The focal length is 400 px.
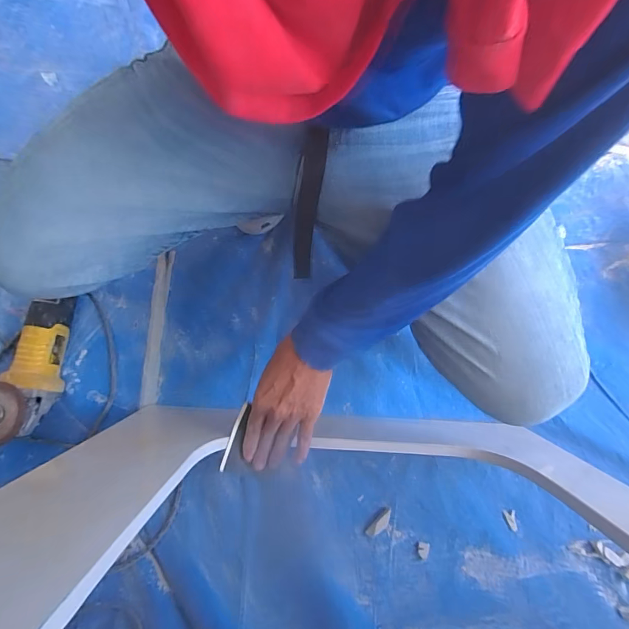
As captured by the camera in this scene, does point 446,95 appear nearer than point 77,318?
Yes

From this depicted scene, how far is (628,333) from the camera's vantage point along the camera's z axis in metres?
0.690

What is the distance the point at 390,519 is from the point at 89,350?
21.88 inches

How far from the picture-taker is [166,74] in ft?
1.476

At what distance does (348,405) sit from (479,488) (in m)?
0.240

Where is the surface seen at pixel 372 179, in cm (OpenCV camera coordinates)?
(6.1, -14.0, 42.6)

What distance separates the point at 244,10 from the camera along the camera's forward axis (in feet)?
0.620

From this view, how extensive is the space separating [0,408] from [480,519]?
720 mm

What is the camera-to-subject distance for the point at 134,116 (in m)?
0.442

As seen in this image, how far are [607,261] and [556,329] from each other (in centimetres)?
44.2

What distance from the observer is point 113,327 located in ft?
2.166

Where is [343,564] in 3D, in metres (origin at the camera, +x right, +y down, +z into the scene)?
(0.043, 0.380, 0.589)

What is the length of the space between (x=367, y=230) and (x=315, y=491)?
415 mm

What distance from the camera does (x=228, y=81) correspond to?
0.216 m

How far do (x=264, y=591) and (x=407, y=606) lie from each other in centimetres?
21.5

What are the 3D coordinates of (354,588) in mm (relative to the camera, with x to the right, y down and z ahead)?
(59, 412, 580)

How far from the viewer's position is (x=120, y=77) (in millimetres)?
451

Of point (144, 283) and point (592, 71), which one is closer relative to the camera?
point (592, 71)

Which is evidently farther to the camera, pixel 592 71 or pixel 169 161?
pixel 169 161

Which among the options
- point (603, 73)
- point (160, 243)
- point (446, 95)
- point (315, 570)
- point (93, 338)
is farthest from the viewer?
point (93, 338)

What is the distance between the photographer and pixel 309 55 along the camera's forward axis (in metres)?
0.231

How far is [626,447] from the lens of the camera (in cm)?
62.9

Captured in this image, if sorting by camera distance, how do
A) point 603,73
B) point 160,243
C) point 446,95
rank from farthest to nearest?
point 160,243 > point 446,95 > point 603,73
